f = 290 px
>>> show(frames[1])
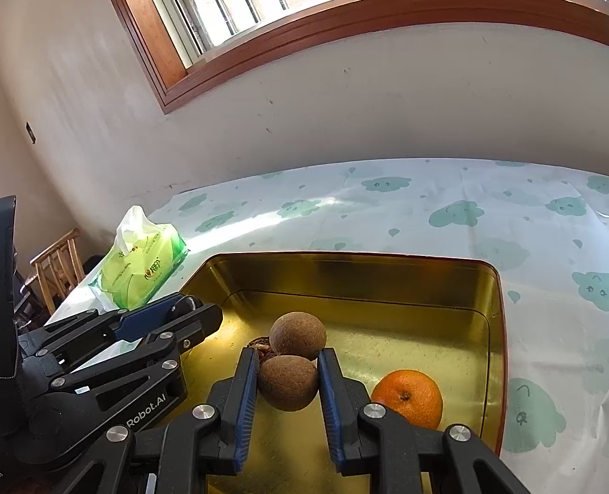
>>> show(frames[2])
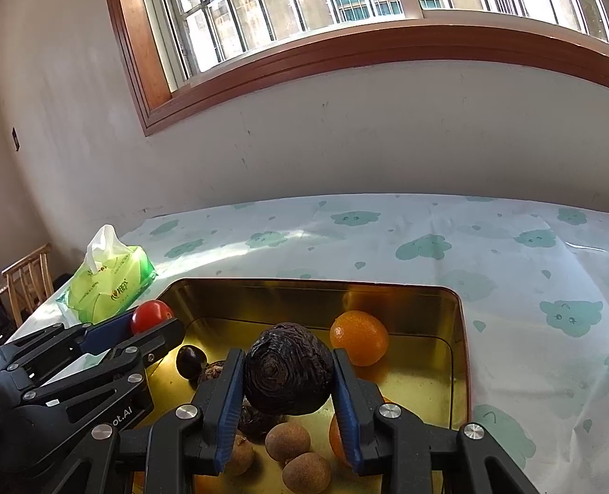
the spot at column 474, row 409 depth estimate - 5 in.
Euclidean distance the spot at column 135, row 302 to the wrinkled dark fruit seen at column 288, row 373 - 12 in.
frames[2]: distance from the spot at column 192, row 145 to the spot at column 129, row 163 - 13 in.
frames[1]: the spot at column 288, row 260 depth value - 9 in.
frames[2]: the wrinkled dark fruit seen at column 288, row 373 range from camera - 4 in.
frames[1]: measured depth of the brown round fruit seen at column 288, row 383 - 4 in.
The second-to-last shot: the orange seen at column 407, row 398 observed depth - 5 in.
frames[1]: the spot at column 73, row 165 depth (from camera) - 52 in.
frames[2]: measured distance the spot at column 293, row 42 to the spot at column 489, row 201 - 20 in.
